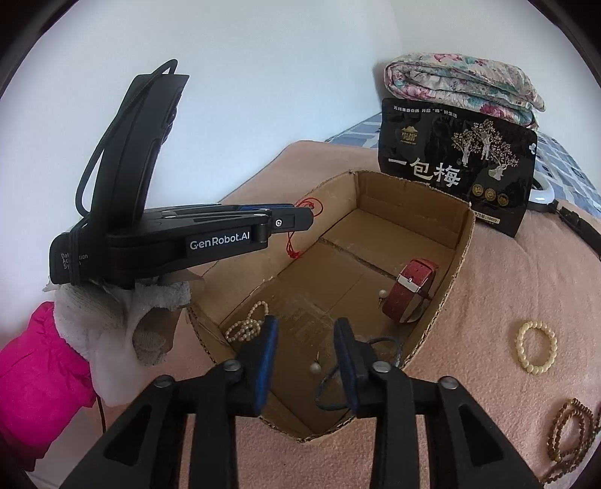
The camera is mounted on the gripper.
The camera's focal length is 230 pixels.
When you look at this picture and think about how far things are from the camera, which would you say is nearer, the surface at (473, 369) or the surface at (335, 306)?
=> the surface at (473, 369)
how far past the surface at (287, 436) is the surface at (194, 92), depth-wise
=> 217 millimeters
the camera and the surface at (449, 89) more than 300 millimeters apart? Yes or no?
=> yes
Is the surface at (252, 106) less than 900 millimeters away from where the picture was taken? Yes or no?
=> yes
i need the depth for the surface at (280, 148)
=> 537 millimeters
How far are the surface at (473, 369) and the surface at (449, 89) from each other?
=> 1043 millimeters
